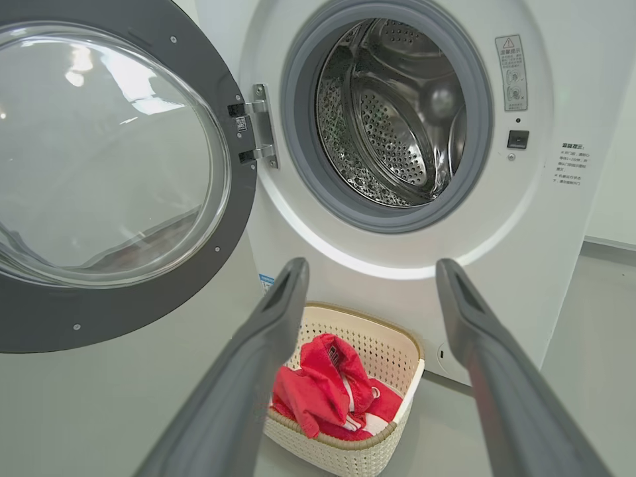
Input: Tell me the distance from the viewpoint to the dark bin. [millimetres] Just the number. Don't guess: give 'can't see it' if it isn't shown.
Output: can't see it
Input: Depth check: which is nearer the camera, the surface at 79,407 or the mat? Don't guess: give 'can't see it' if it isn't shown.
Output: can't see it
Input: Give a pixel on the basket, and its distance along the optical axis in millimetres. Don't guess: give 'can't see it' if it isn't shown.
Output: 392,345, 543 millimetres
Input: Guess how far the surface at 298,136 is from the lens. [millimetres] Just the number.
Output: 524
Input: Kindly provide the distance between the surface at 303,60 and the surface at 441,413. [millimetres] Just the number.
Output: 592
